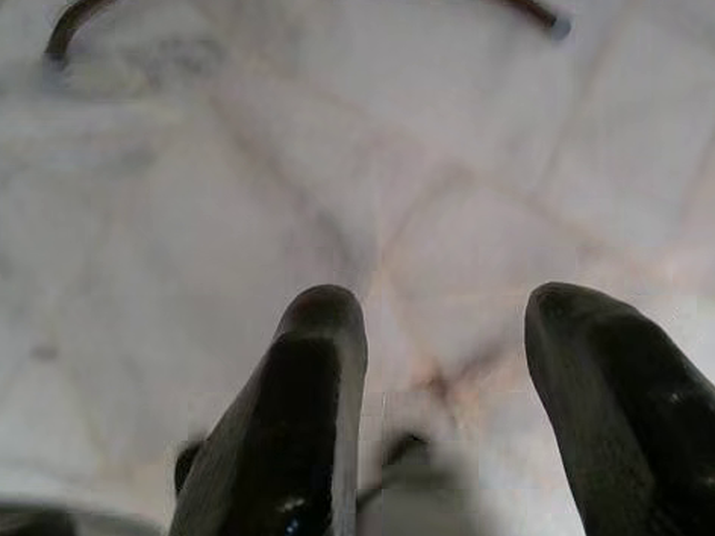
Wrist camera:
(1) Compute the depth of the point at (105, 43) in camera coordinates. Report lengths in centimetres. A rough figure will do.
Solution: 83
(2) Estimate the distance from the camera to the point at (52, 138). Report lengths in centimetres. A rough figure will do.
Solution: 82
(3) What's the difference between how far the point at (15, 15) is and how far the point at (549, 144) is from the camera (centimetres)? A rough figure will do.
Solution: 18
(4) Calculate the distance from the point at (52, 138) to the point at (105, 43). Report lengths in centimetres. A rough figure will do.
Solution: 15
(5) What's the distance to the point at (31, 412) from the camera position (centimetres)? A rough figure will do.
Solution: 72
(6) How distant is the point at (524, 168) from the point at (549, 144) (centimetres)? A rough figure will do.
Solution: 4
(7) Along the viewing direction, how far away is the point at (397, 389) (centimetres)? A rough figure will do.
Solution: 65
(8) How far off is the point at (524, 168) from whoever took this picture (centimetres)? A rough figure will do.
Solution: 68
